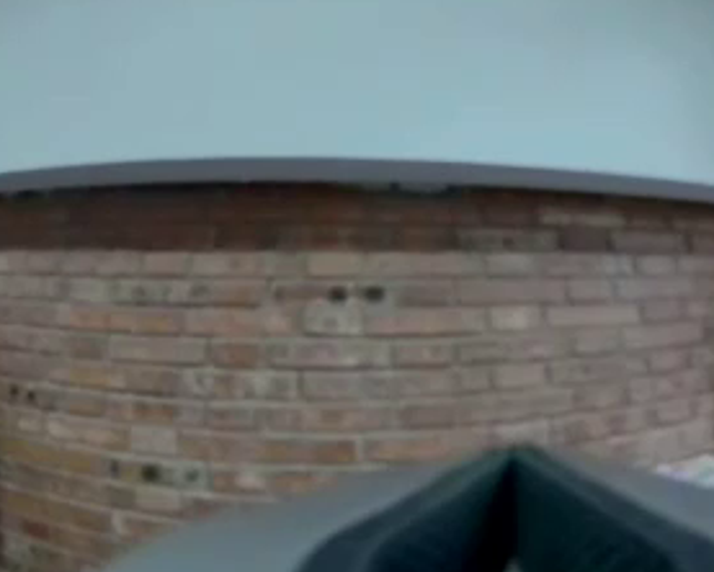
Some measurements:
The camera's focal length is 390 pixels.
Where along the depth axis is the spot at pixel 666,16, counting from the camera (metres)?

Estimated at 0.717 metres.

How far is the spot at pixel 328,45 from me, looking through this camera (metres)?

Roughly 0.768 metres.

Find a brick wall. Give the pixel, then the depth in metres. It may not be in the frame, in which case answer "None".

323,346, 0.770 metres

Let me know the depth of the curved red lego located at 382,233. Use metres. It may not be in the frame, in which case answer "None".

None

